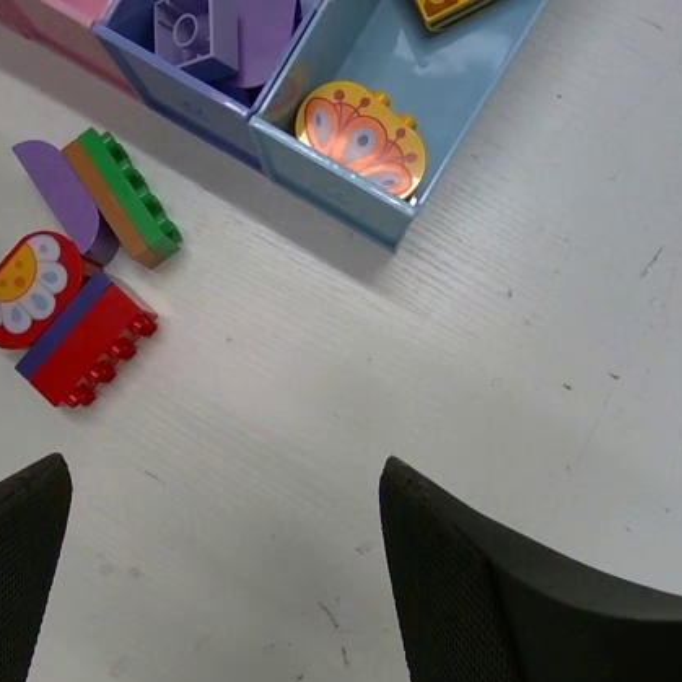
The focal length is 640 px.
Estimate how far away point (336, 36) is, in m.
0.28
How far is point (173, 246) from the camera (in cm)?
31.8
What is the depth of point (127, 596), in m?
0.34
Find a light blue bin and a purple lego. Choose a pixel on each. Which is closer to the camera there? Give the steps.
Light blue bin: pixel (438, 77), depth ≈ 30.4 cm
Purple lego: pixel (196, 31), depth ≈ 26.8 cm
Compare the depths: 26.8 < 30.4
Answer: purple lego
